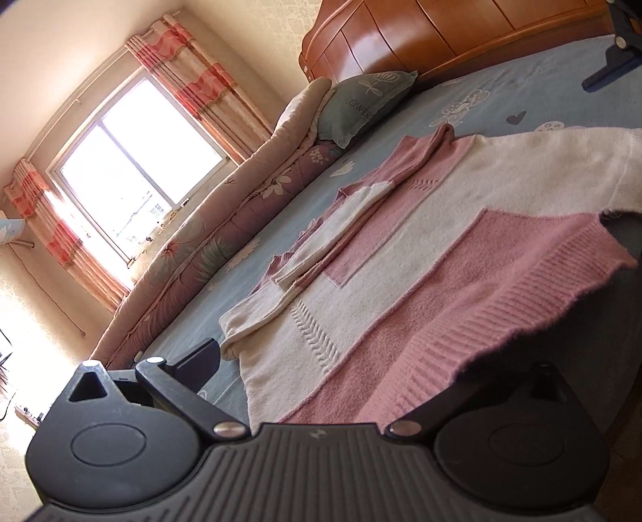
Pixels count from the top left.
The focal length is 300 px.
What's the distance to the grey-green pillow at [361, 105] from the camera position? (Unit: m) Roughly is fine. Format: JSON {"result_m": 0.91}
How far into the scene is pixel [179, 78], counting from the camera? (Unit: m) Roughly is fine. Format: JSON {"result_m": 2.02}
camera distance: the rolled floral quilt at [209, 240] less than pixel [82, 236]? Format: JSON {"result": true}
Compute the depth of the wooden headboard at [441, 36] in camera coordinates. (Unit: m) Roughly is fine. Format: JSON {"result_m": 0.67}
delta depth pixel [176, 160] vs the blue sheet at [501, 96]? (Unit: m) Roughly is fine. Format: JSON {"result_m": 1.98}
